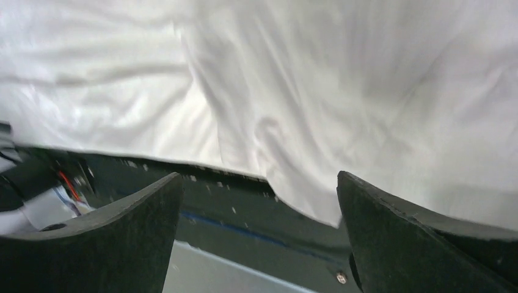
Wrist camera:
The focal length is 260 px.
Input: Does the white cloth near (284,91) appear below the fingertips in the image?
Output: No.
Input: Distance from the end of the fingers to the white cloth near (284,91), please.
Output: 79 mm.
